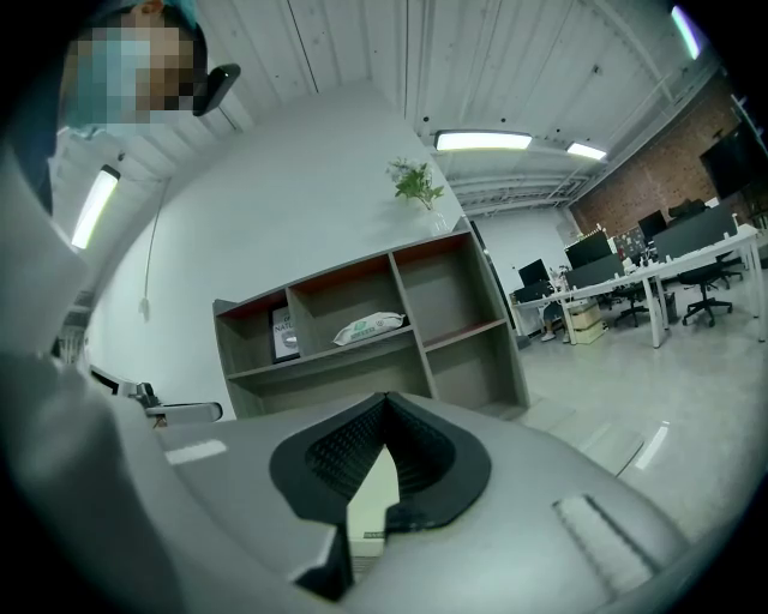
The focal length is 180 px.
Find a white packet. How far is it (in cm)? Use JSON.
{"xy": [377, 323], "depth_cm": 47.6}
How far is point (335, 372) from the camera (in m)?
0.563
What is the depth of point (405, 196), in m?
0.655
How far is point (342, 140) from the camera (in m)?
0.727
